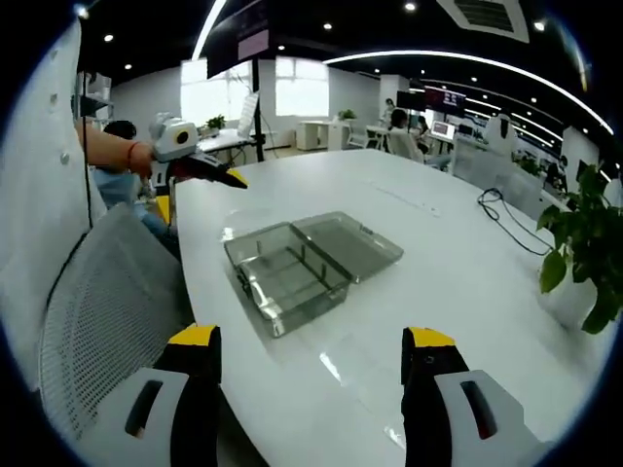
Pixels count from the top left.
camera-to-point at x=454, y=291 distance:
0.268 meters.
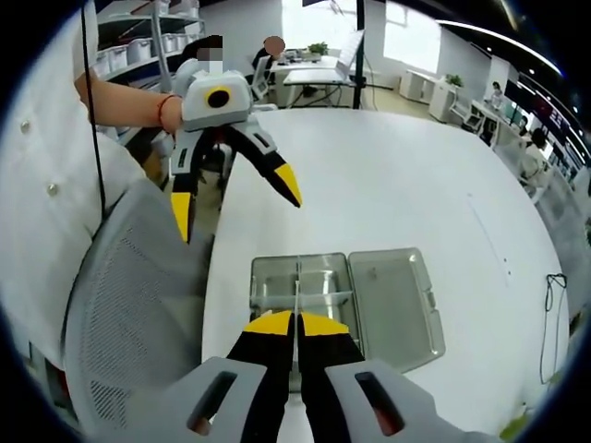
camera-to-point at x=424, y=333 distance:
0.182 meters.
